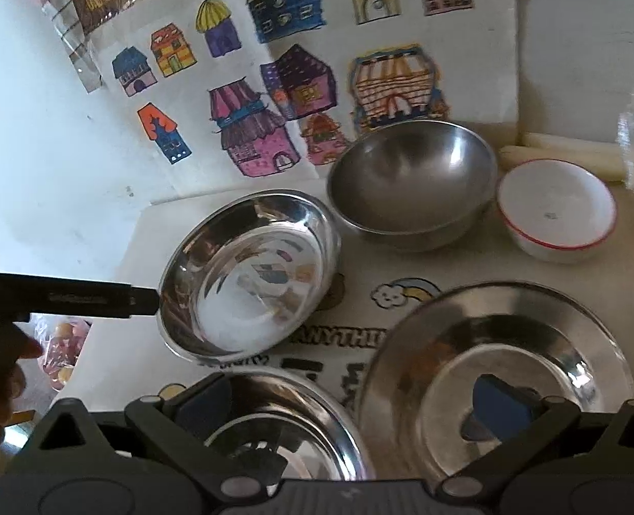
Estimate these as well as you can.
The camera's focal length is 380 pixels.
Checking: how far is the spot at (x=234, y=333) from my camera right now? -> Its depth is about 29.4 cm.
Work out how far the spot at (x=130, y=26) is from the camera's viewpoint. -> Roughly 27.0 cm.
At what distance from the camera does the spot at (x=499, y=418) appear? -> Roughly 9.6 cm.
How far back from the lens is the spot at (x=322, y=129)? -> About 33.3 cm.
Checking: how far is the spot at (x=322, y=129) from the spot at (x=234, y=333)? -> Straight line: 19.4 cm.
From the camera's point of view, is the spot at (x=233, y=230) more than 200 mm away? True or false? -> True
